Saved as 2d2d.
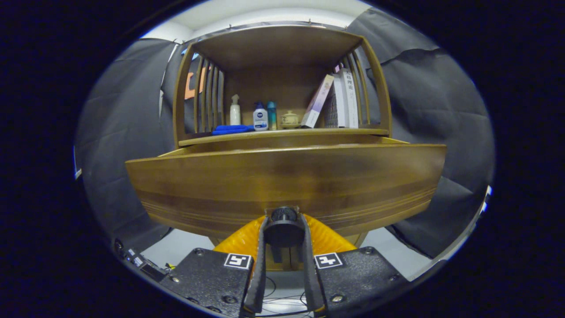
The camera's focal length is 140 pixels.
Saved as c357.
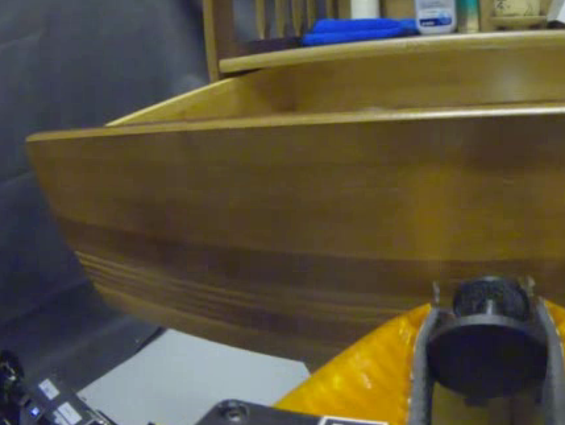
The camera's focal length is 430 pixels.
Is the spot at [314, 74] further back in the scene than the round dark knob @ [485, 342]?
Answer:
yes
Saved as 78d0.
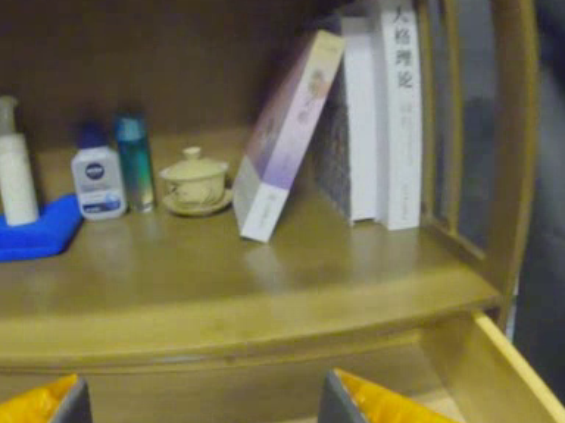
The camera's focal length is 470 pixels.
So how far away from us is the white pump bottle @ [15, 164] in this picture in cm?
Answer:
51.4
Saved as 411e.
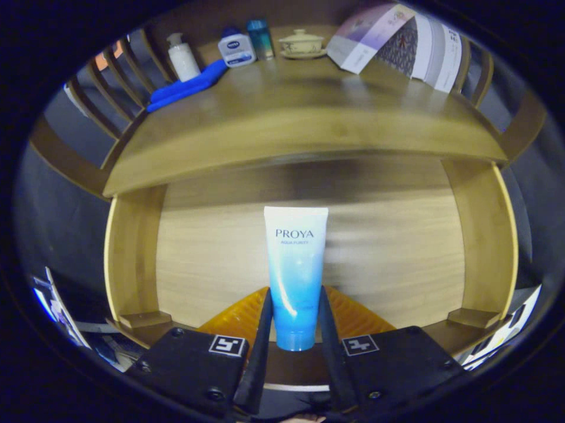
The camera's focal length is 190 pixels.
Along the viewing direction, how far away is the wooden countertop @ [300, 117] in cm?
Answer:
15.4
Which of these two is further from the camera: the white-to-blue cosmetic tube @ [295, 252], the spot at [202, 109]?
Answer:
spot at [202, 109]
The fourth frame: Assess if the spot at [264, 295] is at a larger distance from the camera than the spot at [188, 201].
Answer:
no
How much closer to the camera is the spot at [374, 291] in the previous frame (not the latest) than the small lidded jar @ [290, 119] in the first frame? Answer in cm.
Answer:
15.5
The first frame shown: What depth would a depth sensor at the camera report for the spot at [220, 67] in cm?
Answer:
44.2
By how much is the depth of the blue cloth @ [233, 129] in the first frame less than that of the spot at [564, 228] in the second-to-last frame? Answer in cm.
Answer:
39.2
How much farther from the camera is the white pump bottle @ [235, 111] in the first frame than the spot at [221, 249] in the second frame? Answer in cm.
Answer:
34.5
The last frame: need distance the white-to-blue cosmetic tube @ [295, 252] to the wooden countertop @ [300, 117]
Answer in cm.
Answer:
13.5
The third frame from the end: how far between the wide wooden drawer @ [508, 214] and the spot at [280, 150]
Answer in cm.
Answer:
8.2
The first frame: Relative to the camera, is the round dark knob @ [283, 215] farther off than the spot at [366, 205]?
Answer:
no
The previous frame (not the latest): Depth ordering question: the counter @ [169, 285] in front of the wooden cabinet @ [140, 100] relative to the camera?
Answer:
yes
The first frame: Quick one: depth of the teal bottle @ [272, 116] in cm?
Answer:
57.3
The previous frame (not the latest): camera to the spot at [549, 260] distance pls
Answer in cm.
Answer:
90.1
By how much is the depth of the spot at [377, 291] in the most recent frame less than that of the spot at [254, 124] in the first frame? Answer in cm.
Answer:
38.4
